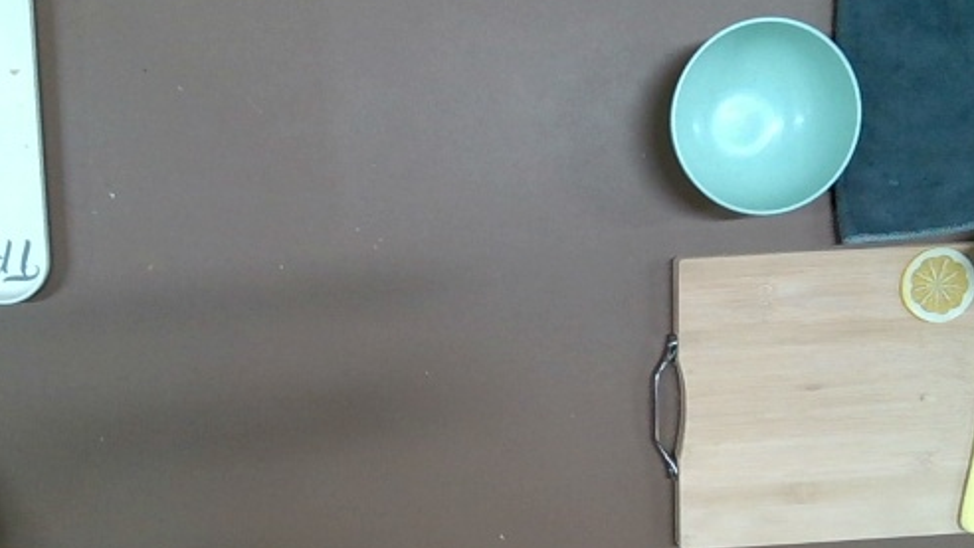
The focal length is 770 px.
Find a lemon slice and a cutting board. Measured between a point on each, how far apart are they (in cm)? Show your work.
Lemon slice: pixel (937, 281), depth: about 58.1 cm
Cutting board: pixel (828, 404), depth: about 59.5 cm
Difference in the image plane: about 12.3 cm
Depth difference = 59.5 - 58.1 = 1.4 cm
Distance = sqrt(difference in the image plane^2 + depth difference^2) = sqrt(12.3^2 + 1.4^2) = 12.4 cm
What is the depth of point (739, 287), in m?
0.580
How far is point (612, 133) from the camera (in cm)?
57.0
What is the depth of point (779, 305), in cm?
58.3
